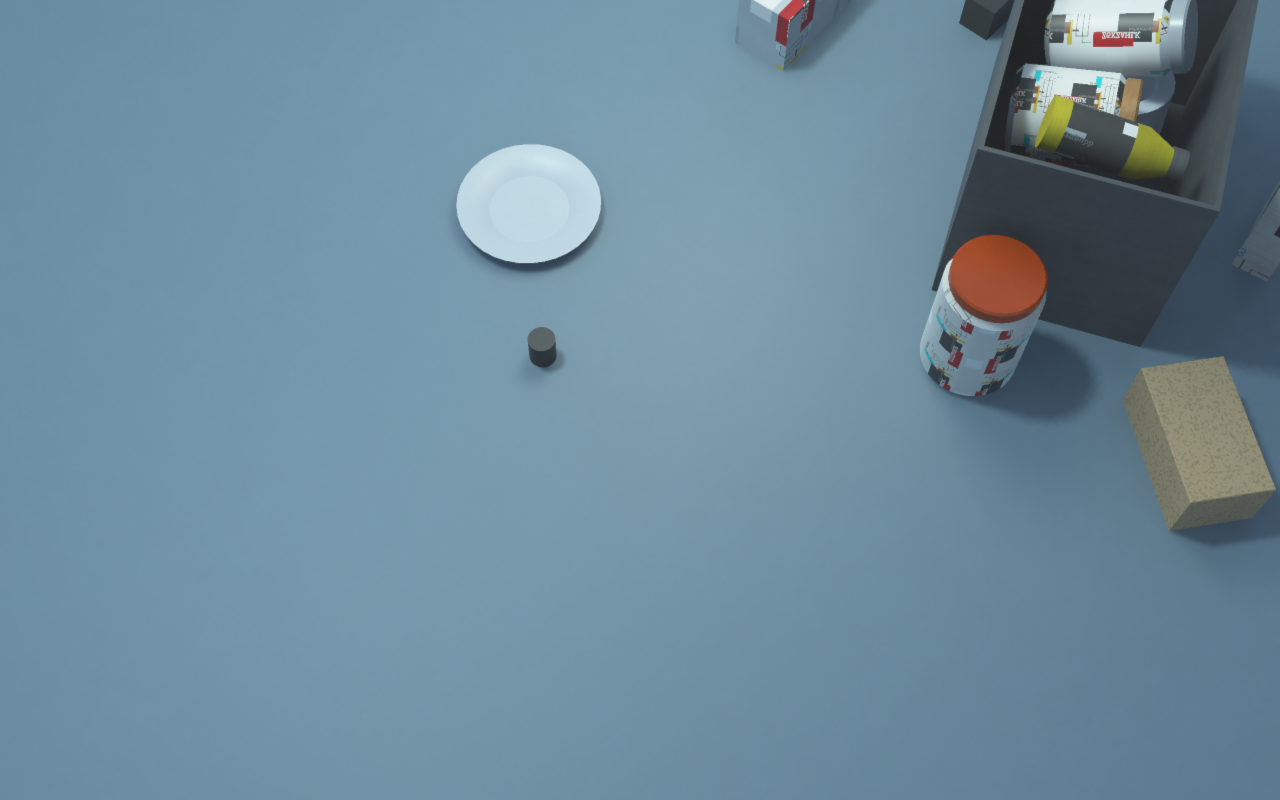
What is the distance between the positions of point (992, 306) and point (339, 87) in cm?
70.9

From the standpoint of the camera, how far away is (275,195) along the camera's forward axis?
1521 millimetres

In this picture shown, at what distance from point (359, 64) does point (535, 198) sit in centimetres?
25.3

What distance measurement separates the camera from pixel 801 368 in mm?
1434

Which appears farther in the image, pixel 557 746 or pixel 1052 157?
pixel 1052 157

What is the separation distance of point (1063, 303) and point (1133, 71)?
0.22 metres

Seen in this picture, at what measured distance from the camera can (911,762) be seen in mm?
1262

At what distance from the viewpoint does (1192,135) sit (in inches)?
58.04

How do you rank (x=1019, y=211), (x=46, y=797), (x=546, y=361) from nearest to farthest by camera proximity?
(x=46, y=797)
(x=1019, y=211)
(x=546, y=361)

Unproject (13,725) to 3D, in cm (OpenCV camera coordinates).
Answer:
(-51.4, 26.7, 127.1)

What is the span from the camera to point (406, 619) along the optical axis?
4.320 ft

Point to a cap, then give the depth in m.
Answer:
(542, 347), 1.407 m

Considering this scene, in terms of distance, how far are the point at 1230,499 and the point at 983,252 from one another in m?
0.30

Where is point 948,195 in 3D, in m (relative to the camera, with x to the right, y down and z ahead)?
(0.304, -0.202, 1.527)

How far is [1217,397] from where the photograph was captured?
135.4 cm

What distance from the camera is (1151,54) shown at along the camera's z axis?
1377 millimetres

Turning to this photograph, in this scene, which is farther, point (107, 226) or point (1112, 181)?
point (107, 226)

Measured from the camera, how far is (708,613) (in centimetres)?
132.1

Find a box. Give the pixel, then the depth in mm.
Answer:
[1197, 443], 1333 mm
